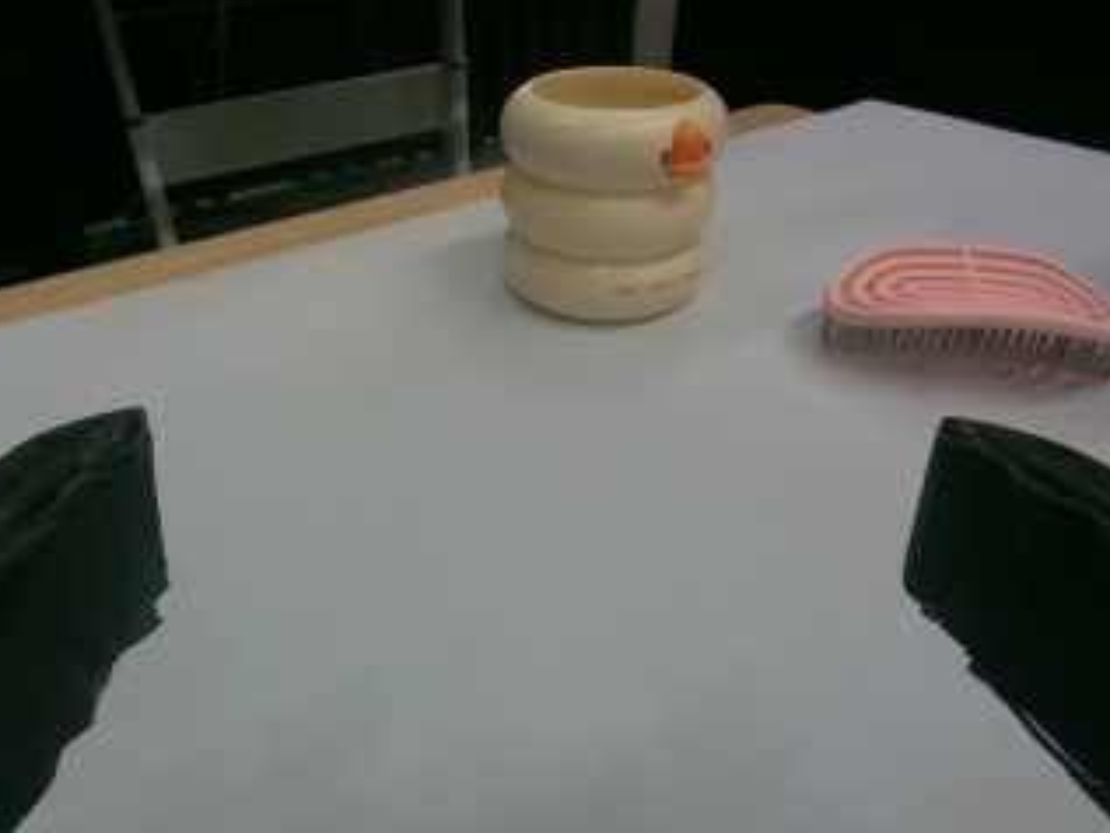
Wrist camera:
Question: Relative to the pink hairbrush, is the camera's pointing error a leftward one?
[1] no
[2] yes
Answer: 2

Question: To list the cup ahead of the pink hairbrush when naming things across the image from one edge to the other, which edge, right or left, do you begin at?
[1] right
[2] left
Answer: 2

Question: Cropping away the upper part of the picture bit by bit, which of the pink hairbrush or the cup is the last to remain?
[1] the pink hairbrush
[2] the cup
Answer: 1

